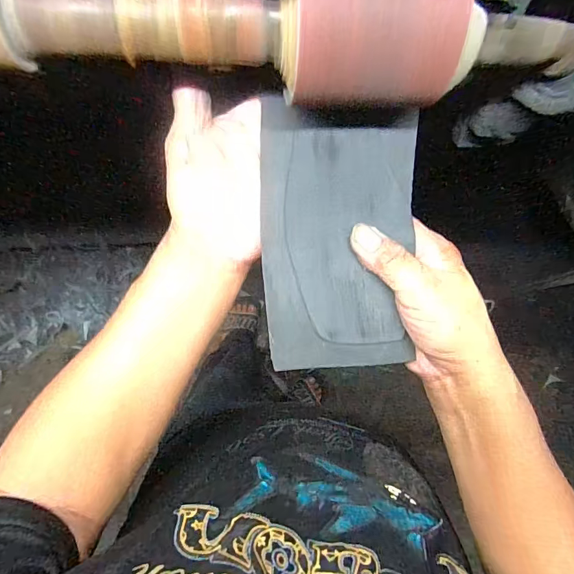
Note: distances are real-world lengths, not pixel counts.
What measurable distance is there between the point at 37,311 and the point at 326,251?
1.282m

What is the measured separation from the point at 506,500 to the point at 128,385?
279mm

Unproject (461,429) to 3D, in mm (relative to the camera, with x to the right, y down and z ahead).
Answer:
(126, 102, 285)

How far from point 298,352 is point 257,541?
115mm

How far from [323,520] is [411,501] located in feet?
0.274

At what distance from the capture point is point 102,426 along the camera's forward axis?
284 millimetres

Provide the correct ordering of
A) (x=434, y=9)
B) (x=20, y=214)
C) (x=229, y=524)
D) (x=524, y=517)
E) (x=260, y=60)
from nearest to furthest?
(x=434, y=9)
(x=260, y=60)
(x=229, y=524)
(x=524, y=517)
(x=20, y=214)

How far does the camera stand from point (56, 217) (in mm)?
1242

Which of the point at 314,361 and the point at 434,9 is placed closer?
the point at 434,9

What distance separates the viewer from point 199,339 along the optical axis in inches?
11.86

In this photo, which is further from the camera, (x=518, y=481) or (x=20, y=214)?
(x=20, y=214)

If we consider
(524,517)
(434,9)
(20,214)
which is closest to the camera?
(434,9)

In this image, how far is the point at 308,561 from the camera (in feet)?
0.792

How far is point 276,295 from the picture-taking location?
25.9cm

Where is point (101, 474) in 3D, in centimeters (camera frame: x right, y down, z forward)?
(-13.1, 13.3, 28.6)

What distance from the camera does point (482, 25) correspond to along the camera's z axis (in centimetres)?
20.8

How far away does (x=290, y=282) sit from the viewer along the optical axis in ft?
0.861

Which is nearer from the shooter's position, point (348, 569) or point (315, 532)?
point (348, 569)

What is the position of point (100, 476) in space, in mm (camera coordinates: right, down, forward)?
(-131, 134, 285)

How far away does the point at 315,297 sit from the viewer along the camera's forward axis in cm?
26.2

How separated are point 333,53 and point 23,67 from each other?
157 mm

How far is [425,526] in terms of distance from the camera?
0.294 meters

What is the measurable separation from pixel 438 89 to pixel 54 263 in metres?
1.301
